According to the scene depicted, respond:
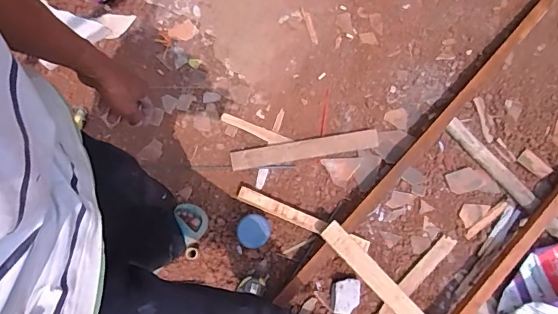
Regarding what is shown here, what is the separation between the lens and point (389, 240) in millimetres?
1390

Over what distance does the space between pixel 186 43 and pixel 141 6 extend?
205 mm

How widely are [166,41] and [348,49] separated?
0.620 m

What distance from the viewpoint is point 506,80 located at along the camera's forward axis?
4.838ft

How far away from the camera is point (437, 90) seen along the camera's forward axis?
57.99 inches

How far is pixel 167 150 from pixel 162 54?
0.336 metres

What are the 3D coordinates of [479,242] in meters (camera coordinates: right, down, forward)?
(0.626, 0.265, 1.385)

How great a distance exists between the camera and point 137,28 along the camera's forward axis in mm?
1521

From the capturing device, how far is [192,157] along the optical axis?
1.431 metres

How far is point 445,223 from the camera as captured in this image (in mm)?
1399

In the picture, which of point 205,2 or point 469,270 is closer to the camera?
point 469,270

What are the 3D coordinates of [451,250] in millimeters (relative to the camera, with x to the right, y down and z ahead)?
(531, 286, 1370)

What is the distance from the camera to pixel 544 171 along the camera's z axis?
141.0cm

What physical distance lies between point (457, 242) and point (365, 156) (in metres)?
0.389

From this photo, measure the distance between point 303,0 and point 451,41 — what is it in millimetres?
528

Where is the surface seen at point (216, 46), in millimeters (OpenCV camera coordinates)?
(-213, -377, 1512)

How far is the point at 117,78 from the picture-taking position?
604 millimetres

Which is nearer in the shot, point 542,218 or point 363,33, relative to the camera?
point 542,218

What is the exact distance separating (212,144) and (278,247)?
391 millimetres

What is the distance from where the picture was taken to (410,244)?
1.377m
